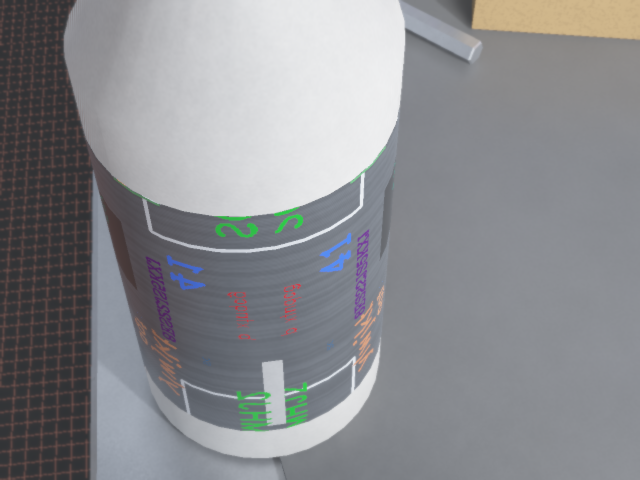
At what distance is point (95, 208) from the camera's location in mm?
330

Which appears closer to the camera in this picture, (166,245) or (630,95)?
(166,245)

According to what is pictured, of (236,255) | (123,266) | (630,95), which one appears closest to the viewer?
(236,255)

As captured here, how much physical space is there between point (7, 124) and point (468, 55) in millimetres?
975

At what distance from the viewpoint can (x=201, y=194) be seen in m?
0.19

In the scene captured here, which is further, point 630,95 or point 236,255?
point 630,95

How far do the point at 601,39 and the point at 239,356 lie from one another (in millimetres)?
200

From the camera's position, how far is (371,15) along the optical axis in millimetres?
190

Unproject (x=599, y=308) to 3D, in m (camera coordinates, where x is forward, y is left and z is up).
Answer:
(0.304, -0.079, -0.019)

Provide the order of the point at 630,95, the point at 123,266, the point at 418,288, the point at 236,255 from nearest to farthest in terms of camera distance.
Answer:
the point at 236,255 < the point at 123,266 < the point at 418,288 < the point at 630,95

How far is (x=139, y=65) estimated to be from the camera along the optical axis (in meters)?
0.18

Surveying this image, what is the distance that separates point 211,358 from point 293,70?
0.270 ft

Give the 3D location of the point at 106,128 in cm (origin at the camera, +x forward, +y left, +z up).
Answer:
(19.1, 3.8, 2.0)

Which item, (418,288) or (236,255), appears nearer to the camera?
(236,255)

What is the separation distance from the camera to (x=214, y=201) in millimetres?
193

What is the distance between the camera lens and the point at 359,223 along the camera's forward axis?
0.707 ft

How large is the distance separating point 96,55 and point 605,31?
0.751 ft

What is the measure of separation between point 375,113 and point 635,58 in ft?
0.65

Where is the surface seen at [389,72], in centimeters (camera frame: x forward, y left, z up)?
(19.4, -1.2, 3.0)

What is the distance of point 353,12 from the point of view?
7.29 inches

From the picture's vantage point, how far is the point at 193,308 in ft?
0.73

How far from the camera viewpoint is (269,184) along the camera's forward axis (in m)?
0.19

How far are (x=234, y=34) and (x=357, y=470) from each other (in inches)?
5.40
